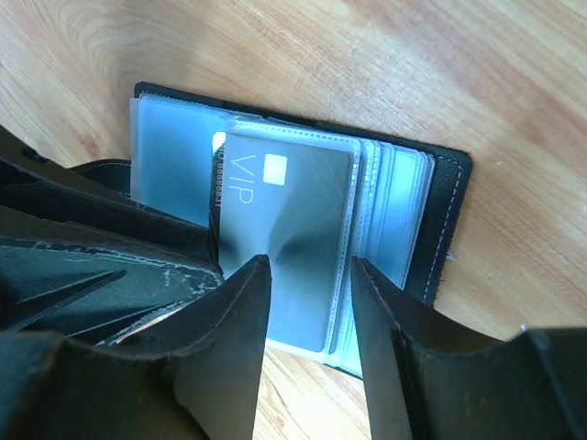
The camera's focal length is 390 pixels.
Give the depth of the point at column 563, row 45 relative to the camera. Give it in millimetres.
=> 106 mm.
What's the range from the camera to the point at column 49, row 184, in millimetres?
=> 144 mm.
Quick check: how far is the point at column 16, row 307 from the point at column 563, row 45, in millimetres?
=> 191 mm.
